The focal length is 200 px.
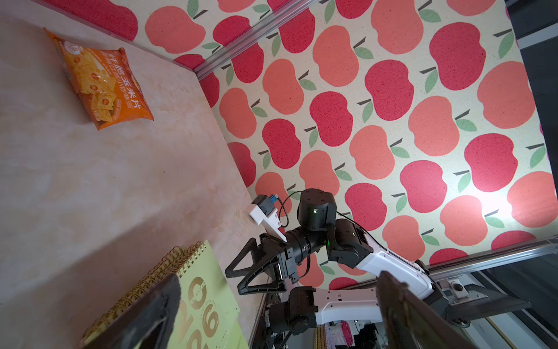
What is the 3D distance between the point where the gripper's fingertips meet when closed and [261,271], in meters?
0.253

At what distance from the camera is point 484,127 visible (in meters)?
0.620

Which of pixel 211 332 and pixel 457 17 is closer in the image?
pixel 211 332

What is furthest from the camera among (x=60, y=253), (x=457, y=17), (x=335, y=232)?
(x=457, y=17)

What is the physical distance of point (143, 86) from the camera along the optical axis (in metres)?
0.447

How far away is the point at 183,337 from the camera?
0.231 m

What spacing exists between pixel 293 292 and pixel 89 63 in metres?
0.616

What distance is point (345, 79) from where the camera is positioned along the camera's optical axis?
0.680m

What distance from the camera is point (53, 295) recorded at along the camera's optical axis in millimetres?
209

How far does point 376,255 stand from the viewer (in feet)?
1.256

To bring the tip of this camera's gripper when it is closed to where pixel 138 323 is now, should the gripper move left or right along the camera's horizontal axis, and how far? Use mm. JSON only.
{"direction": "left", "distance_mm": 47}

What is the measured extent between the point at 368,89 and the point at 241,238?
2.047 ft

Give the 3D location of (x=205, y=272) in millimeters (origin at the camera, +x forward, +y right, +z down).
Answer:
(294, -105, 143)

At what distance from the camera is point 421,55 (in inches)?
24.47

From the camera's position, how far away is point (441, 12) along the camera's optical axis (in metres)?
0.592

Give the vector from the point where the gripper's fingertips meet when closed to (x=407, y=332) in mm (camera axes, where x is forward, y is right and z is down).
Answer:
(-17, 53, 10)

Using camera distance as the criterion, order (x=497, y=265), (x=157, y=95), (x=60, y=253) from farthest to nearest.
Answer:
(x=497, y=265) → (x=157, y=95) → (x=60, y=253)

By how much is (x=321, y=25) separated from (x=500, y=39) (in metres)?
0.528

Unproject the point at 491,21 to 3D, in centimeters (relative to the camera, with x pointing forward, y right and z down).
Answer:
(57.2, 63.5, -41.1)

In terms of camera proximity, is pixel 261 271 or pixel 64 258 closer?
pixel 64 258

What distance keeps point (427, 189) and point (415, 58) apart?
1.356 ft

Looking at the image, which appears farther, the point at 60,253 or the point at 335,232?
the point at 335,232

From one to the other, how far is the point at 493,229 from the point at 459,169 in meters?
0.236

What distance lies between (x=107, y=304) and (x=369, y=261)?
41.8 cm

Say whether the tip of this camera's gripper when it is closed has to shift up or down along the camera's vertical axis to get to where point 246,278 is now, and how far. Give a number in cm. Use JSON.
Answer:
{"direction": "down", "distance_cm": 11.6}

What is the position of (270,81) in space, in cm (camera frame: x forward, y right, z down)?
(73.3, -2.0, -31.3)

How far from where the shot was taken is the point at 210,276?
0.302 meters
